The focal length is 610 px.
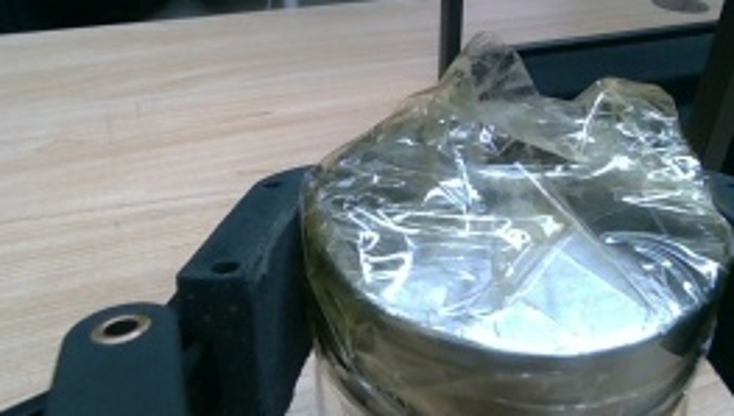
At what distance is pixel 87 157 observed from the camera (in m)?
0.233

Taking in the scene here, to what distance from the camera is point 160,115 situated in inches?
10.23

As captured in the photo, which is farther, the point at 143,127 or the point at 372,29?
the point at 372,29

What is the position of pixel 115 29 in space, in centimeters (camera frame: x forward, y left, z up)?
(35.4, 14.1, 10.1)

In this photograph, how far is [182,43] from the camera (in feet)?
1.101

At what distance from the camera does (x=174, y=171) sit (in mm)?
222

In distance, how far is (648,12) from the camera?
388 millimetres

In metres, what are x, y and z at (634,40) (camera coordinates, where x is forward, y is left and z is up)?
(0.308, -0.144, 0.090)

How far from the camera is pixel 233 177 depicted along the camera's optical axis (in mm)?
217

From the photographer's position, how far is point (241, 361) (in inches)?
2.92

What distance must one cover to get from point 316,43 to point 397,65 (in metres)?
0.055

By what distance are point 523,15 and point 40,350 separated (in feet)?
1.085

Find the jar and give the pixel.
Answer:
[514,261]

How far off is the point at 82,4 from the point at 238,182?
1783 mm

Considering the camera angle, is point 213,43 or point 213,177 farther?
point 213,43

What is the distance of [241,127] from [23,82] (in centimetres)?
11.6

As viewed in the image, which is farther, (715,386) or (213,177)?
(213,177)

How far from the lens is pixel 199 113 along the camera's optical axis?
0.861 ft
